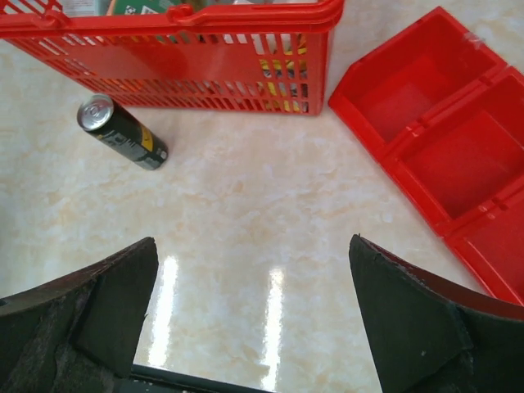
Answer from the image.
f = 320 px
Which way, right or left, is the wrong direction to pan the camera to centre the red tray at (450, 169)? Left
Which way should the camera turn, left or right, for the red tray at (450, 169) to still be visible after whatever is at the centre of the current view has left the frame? Right
